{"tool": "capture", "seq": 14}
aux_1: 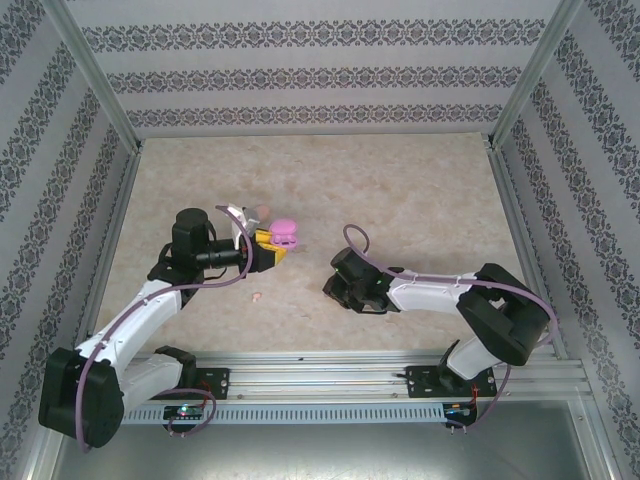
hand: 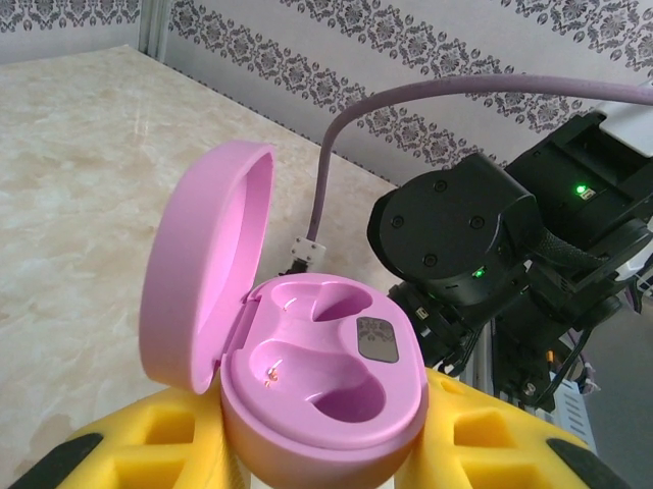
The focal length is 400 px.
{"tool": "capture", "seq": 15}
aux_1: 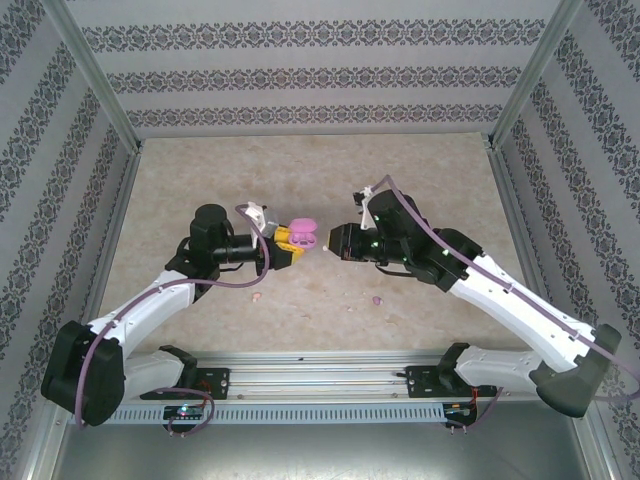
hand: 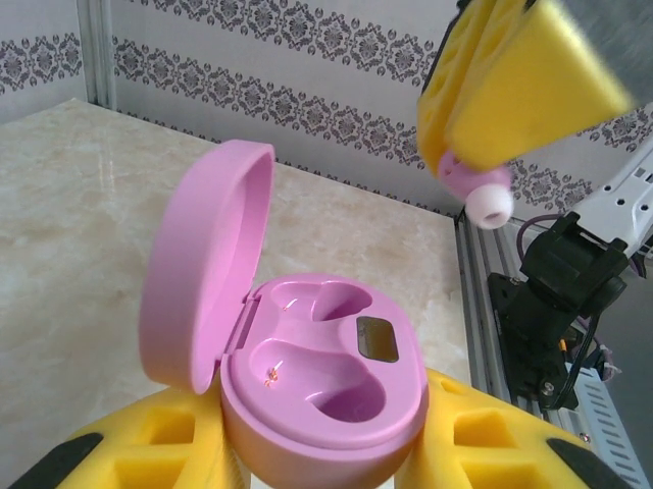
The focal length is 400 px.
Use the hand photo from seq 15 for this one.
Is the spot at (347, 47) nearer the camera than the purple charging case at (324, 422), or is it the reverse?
the purple charging case at (324, 422)
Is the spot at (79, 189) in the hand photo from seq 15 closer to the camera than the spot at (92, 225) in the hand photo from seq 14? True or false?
false
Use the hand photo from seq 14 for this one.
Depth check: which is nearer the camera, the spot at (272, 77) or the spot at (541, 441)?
the spot at (541, 441)
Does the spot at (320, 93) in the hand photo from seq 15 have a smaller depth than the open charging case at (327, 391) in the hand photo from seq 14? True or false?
false
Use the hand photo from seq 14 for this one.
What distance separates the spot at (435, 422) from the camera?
66 mm
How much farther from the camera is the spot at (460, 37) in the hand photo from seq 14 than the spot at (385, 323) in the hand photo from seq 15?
540 mm
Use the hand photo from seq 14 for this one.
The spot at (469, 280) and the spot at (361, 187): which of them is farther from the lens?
the spot at (361, 187)
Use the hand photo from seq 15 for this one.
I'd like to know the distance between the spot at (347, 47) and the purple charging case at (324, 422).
681 mm
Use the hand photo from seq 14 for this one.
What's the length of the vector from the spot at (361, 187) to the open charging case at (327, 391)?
599 mm
